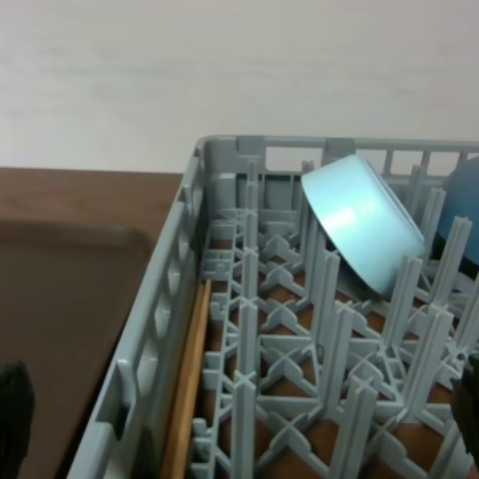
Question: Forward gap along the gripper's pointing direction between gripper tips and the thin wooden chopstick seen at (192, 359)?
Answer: The thin wooden chopstick seen at (192, 359) is 16.0 centimetres ahead.

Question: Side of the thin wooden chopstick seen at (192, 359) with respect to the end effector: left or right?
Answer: Should be left.

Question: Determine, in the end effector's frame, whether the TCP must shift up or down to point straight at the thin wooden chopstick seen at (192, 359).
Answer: In the gripper's own frame, the vertical direction toward the thin wooden chopstick seen at (192, 359) is down.

